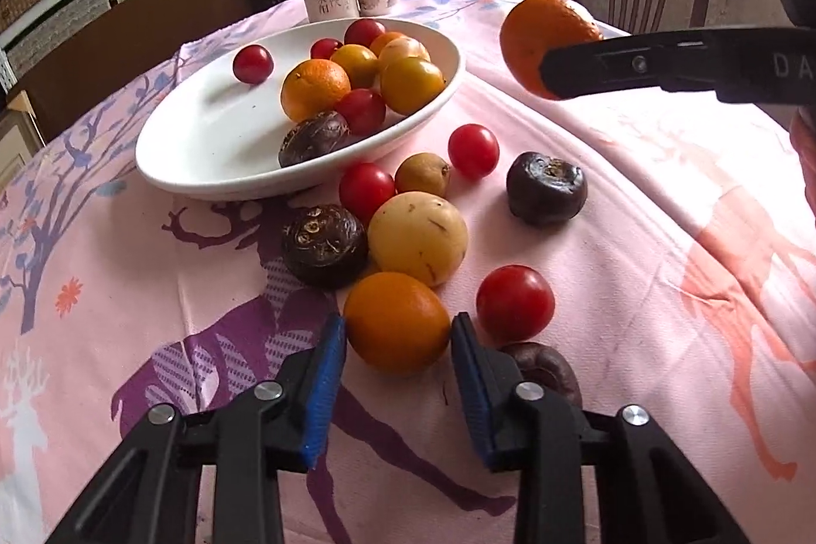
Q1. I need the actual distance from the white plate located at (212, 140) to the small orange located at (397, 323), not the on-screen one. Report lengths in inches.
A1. 9 in

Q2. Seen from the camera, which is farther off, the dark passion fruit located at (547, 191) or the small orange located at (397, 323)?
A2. the dark passion fruit

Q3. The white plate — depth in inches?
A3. 10 in

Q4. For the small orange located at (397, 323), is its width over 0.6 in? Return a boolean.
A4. true

